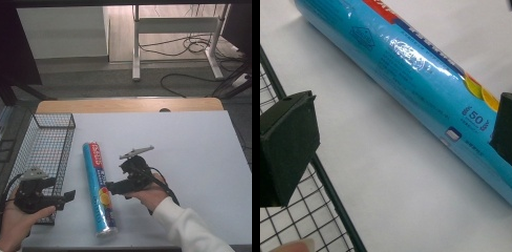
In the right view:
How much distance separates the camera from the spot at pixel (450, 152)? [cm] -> 21.8
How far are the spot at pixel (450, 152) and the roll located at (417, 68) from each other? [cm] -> 8.8
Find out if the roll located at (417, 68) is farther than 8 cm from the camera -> Yes
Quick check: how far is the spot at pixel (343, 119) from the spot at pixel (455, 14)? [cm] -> 21.6
